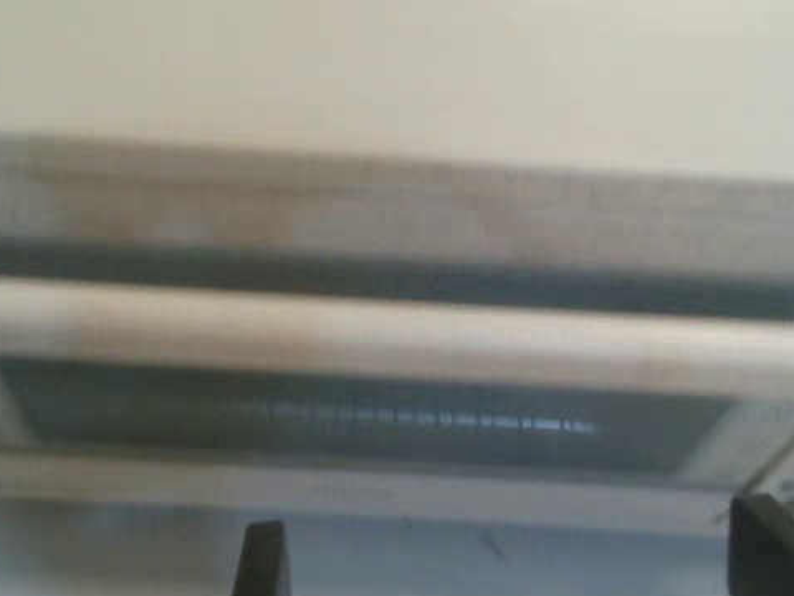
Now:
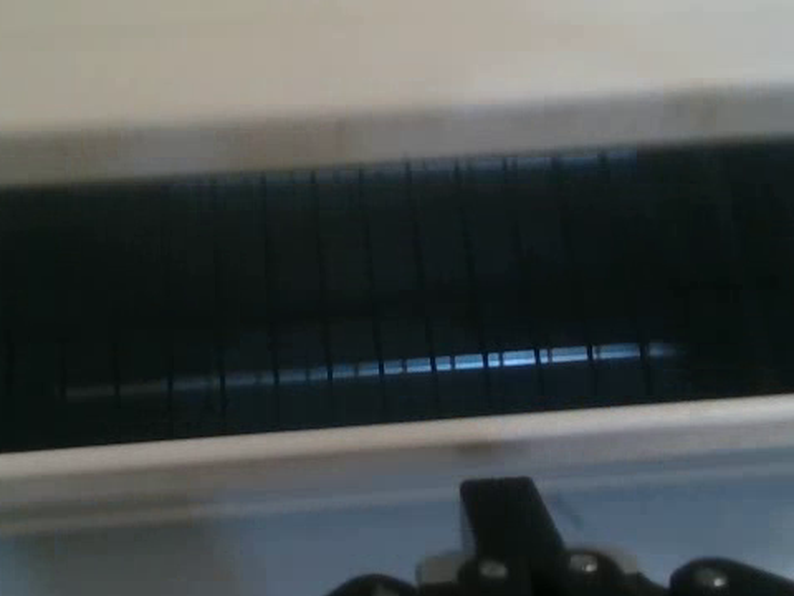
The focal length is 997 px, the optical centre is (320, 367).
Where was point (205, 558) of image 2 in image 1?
[193, 544]
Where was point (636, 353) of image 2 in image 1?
[556, 426]
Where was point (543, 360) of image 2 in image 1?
[484, 422]
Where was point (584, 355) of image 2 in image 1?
[516, 422]
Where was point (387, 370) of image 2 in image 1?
[357, 416]
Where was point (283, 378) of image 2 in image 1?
[274, 412]
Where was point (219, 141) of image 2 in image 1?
[227, 186]
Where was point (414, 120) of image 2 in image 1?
[344, 186]
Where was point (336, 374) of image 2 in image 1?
[316, 415]
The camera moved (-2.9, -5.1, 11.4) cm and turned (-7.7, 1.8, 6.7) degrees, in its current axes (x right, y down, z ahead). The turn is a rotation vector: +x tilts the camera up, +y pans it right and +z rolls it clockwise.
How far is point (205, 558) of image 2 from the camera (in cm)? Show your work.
Match in image 1: (193, 544)
Lens distortion: small
Without the rotation = (193, 544) rotated by (7.7, -1.8, -6.7) degrees = (177, 424)
Parallax in y = 424 − 558 = -134 px
Pixels from centre = 424 − 367 = 57 px
Depth = (focal length × move down − pixels from centre × move ahead) / parallax = (997 × (-5.1) − 57 × 11.4) / (-134) = (-5084.7 − 649.8) / (-134) = -5734.5 / (-134) = 42.8 cm
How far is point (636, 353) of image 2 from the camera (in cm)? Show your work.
Match in image 1: (556, 426)
Lens distortion: small
Without the rotation = (556, 426) rotated by (7.7, -1.8, -6.7) degrees = (521, 266)
Parallax in x = 521 − 636 = -115 px
Pixels from centre = 521 − 320 = 201 px
Depth = (focal length × move right − pixels from centre × move ahead) / parallax = (997 × (-2.9) − 201 × 11.4) / (-115) = (-2891.3 − 2291.4) / (-115) = -5182.7 / (-115) = 45.1 cm
